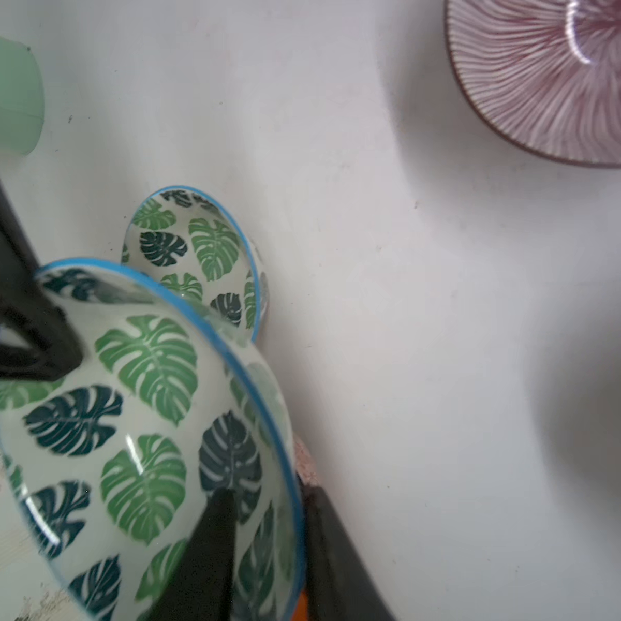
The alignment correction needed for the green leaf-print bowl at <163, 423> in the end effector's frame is 46 millimetres to the left and 22 millimetres down.
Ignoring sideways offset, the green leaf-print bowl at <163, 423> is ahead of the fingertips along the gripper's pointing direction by 51 millimetres.
